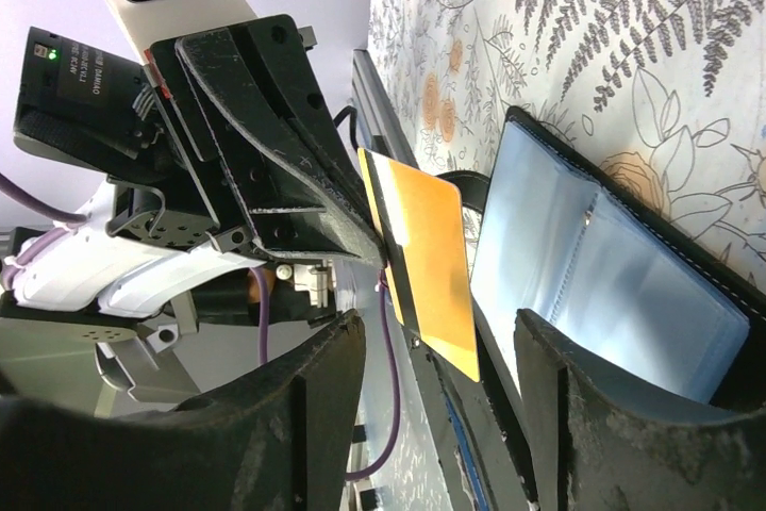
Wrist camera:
The gap from the gripper tips to the flowery table cover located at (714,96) is around 9.8 cm.
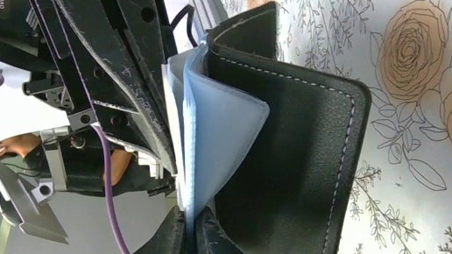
The gap from the gripper tips to the flowery table cover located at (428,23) is around 11.4 cm.
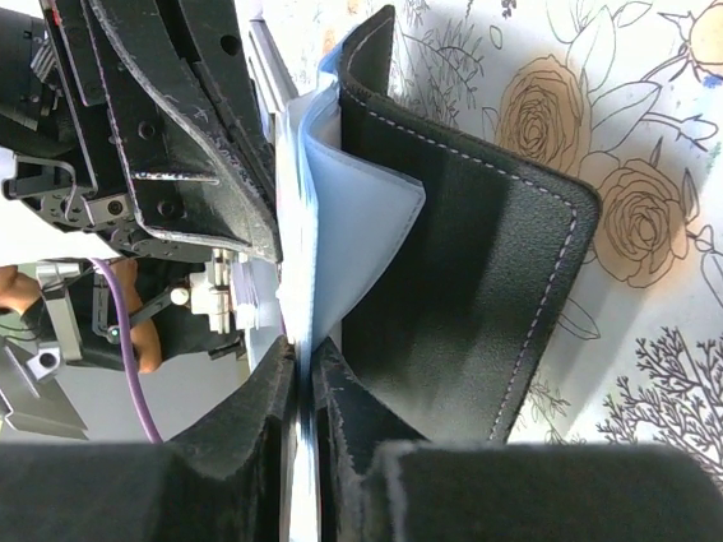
The gap from the gripper tips to the flowery table cover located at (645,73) is around 9.9 cm.
